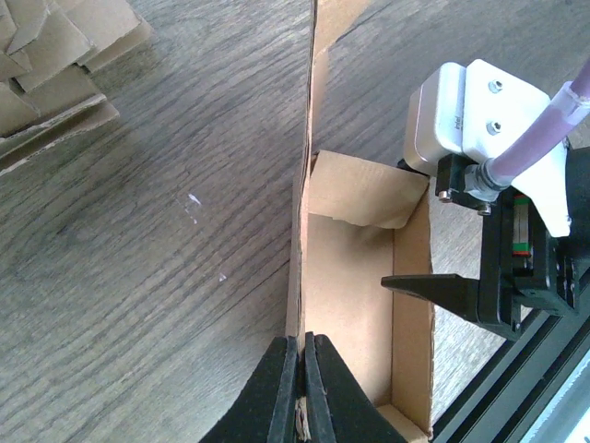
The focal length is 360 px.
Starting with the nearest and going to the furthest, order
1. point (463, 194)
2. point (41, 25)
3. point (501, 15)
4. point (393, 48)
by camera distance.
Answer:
point (463, 194)
point (41, 25)
point (393, 48)
point (501, 15)

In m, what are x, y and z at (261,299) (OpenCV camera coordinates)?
(-0.029, 0.057, 0.276)

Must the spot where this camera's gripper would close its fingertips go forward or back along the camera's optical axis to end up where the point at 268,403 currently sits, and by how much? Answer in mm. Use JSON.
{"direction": "back", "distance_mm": 36}

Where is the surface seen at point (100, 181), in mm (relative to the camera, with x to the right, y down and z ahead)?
(-146, -32, 265)

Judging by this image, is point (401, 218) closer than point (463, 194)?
No

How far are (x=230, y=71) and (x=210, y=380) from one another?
0.243m

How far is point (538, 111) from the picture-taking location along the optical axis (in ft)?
0.511

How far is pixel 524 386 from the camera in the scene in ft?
1.018

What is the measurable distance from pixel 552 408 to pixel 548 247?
239 millimetres

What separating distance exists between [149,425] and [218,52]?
0.289 metres

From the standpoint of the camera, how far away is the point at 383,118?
1.053 ft

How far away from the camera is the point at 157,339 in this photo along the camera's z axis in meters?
0.257

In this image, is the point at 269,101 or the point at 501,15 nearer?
the point at 269,101

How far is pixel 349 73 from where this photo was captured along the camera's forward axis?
321mm

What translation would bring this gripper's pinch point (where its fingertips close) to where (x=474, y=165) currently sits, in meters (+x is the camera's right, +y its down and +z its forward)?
(0.070, -0.058, 0.049)

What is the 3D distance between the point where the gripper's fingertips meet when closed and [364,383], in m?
0.210

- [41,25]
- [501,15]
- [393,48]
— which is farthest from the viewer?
[501,15]

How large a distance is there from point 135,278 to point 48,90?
149 millimetres

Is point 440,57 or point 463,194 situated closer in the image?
point 463,194

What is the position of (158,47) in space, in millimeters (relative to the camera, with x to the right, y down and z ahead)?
(-113, -143, 289)

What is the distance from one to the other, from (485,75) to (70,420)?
0.314 meters

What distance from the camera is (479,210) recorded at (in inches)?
6.80

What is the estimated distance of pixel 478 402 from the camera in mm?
300

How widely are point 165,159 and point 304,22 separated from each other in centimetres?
17.3

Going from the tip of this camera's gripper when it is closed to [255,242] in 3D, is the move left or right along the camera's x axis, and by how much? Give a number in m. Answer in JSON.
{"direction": "left", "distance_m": 0.034}

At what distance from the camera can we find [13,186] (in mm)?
253

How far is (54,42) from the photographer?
0.252 m
